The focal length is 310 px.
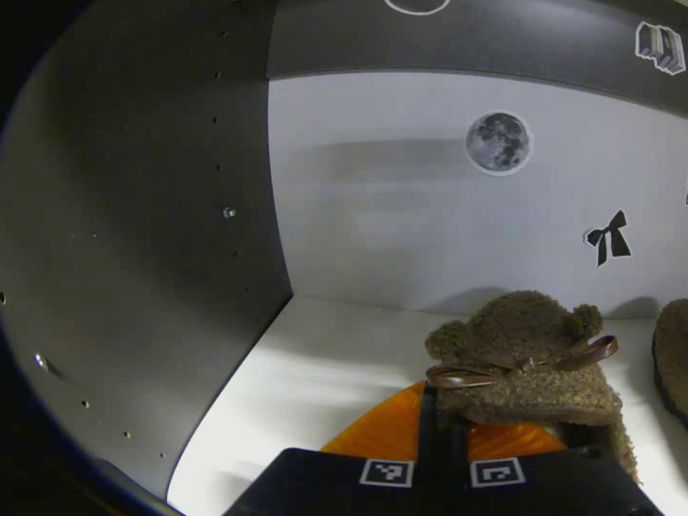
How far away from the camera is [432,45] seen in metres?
0.135

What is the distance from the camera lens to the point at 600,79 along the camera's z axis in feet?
0.333

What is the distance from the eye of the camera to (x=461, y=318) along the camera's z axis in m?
0.235

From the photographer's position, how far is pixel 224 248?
19.6 centimetres

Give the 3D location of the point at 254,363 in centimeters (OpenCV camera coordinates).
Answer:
(-7.2, 8.8, 21.3)

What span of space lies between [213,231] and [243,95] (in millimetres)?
100

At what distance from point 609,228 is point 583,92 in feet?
0.357

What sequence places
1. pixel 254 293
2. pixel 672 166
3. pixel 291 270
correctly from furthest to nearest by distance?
1. pixel 291 270
2. pixel 254 293
3. pixel 672 166

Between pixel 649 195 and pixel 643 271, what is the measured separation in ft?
0.246

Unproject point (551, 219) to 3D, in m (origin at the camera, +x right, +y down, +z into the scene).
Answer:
(0.134, -0.028, 0.166)

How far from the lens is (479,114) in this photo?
5.87 inches

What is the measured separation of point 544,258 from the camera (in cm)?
18.3

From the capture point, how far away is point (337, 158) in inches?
7.89

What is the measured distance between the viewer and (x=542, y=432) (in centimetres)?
7.6

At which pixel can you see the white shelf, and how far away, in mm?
(308, 375), 201 mm

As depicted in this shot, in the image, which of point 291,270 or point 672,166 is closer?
point 672,166

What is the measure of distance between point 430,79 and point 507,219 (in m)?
0.115

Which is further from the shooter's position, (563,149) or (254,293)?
(254,293)
